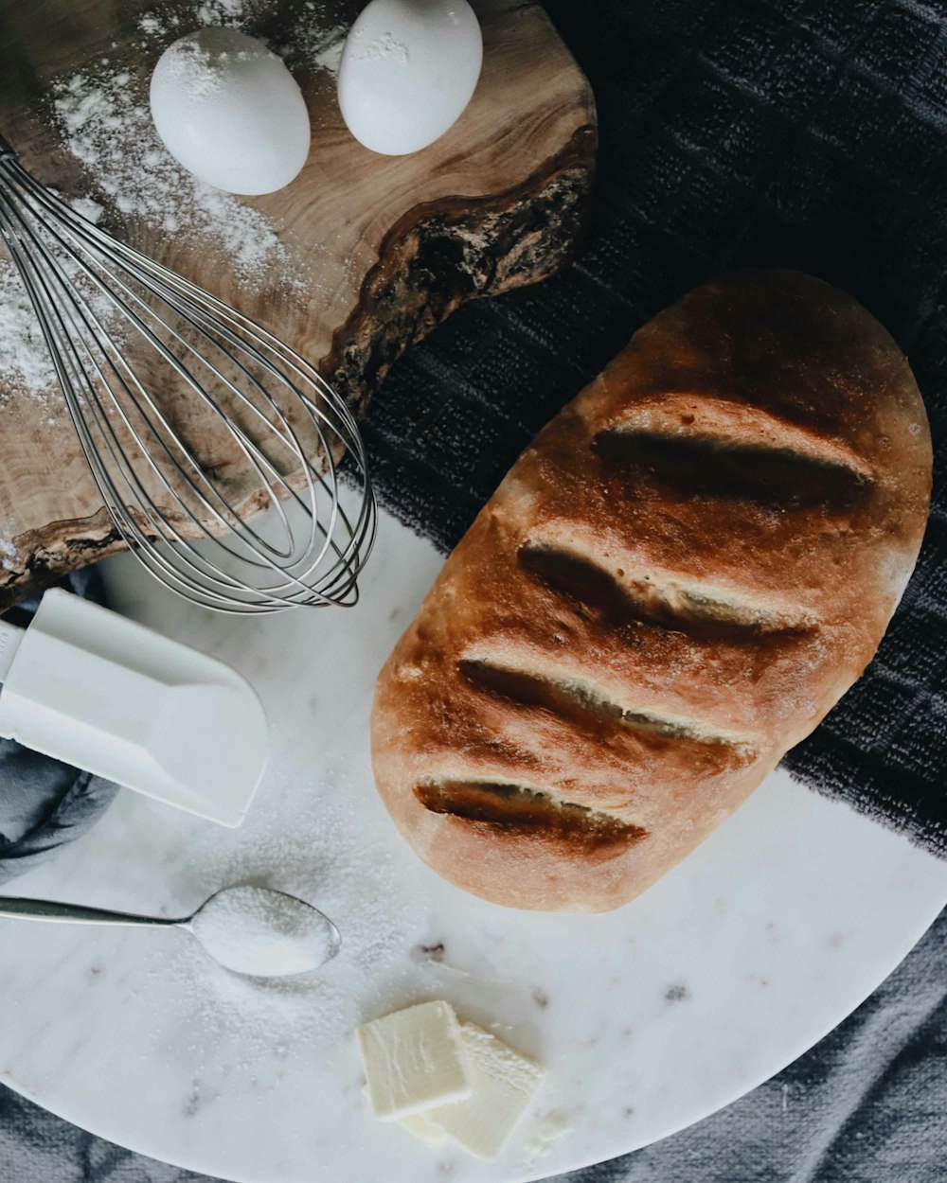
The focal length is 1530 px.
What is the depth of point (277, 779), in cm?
56.7
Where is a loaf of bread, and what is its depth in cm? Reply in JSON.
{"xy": [657, 597], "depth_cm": 50.6}
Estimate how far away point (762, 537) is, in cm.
49.8
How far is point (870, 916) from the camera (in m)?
0.569
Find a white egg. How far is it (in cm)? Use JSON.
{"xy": [230, 112], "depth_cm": 46.6}
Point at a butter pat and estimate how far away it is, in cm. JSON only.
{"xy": [489, 1094], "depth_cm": 55.8}
